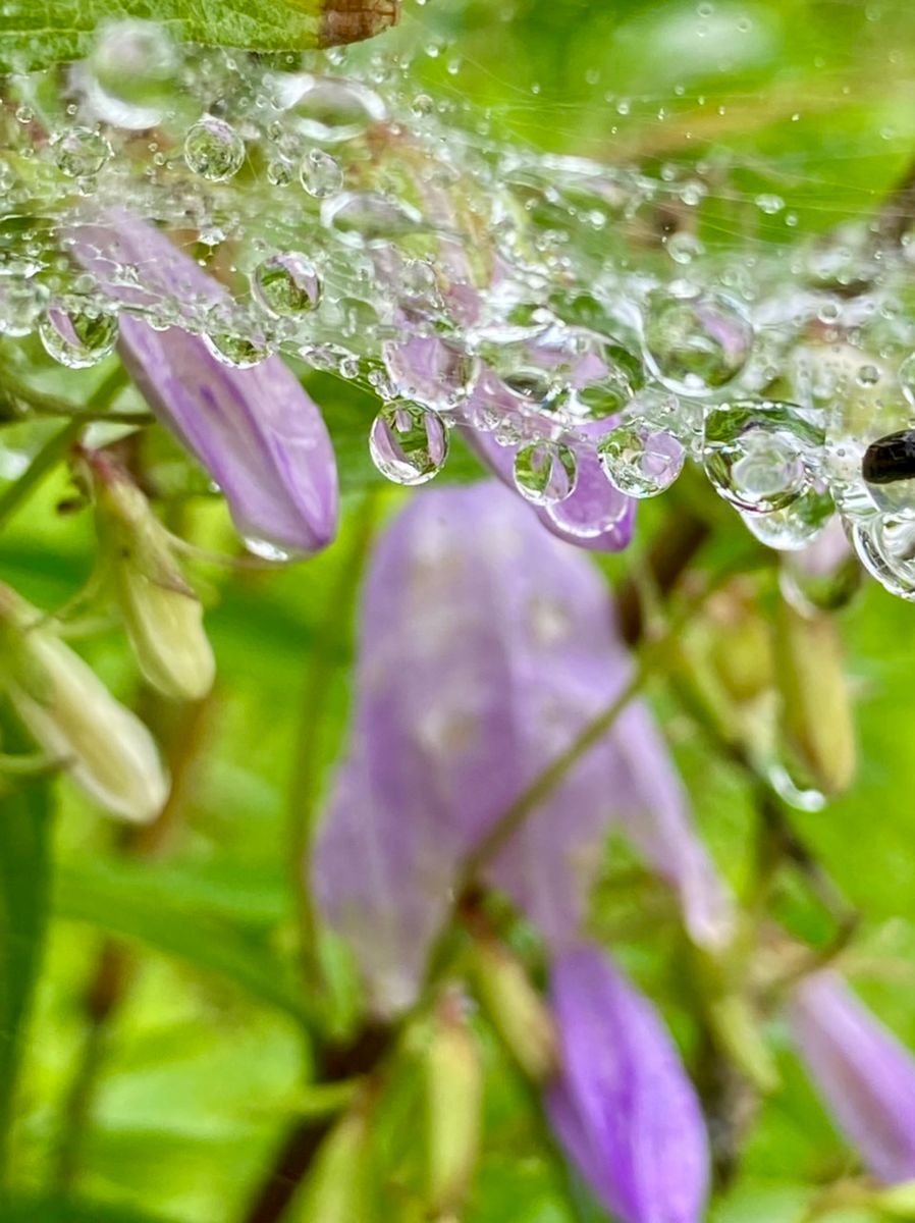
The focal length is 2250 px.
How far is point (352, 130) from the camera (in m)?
0.069
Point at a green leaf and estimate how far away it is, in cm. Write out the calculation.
Position in the image: (172, 928)
Edge pixels: (60, 869), (303, 1002)
Size in pixels = sqrt((303 - 60)^2 + (1002 - 869)^2) = 277 px
Real size ≈ 1.3 cm
Distance from the camera = focal length * real size / size in pixels = 2250 * 1.3 / 277 = 10.6 cm
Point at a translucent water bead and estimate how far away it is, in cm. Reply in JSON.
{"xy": [761, 453], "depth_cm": 6.8}
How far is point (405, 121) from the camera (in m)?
0.070
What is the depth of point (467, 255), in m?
0.069
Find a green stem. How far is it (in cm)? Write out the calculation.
Position in the image: (315, 734)
Edge pixels: (315, 991), (370, 491)
Size in pixels = sqrt((370 - 315)^2 + (991 - 491)^2) = 503 px
Real size ≈ 2.5 cm
Distance from the camera = focal length * real size / size in pixels = 2250 * 2.5 / 503 = 11.2 cm
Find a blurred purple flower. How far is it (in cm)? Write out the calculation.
Position in the image: (486, 738)
Edge pixels: (409, 1002), (493, 484)
Size in pixels = sqrt((493 - 409)^2 + (1002 - 484)^2) = 525 px
Real size ≈ 2.5 cm
Distance from the camera = focal length * real size / size in pixels = 2250 * 2.5 / 525 = 10.7 cm
